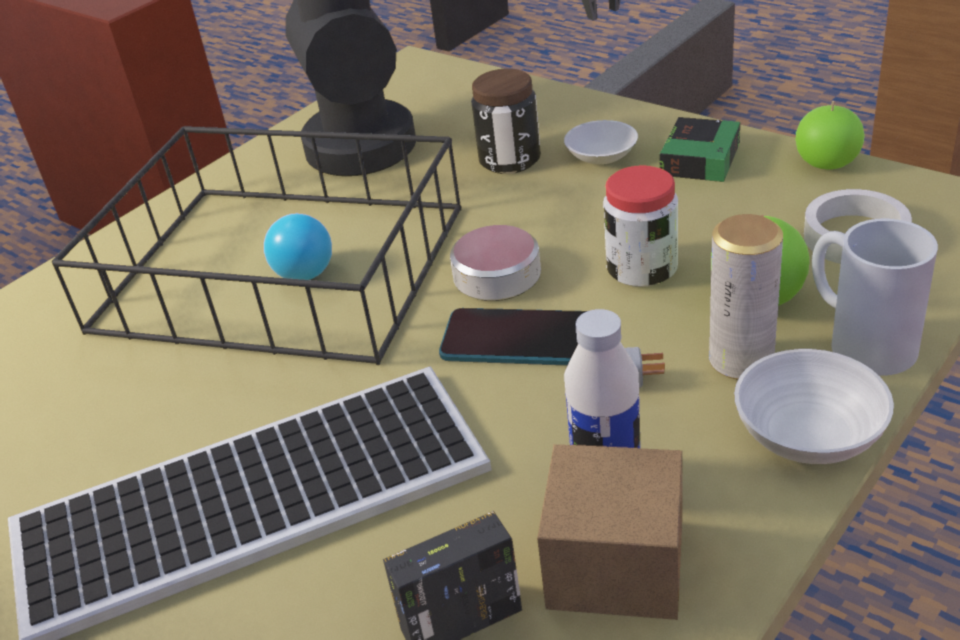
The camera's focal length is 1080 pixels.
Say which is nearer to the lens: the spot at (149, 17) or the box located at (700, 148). box located at (700, 148)
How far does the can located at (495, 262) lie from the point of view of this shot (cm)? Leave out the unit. 100.9
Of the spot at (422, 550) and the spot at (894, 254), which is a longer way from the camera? spot at (894, 254)
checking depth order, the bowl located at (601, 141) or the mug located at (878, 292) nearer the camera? mug
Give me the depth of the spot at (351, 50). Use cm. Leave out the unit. 115.4
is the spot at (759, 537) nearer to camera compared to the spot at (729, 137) Yes
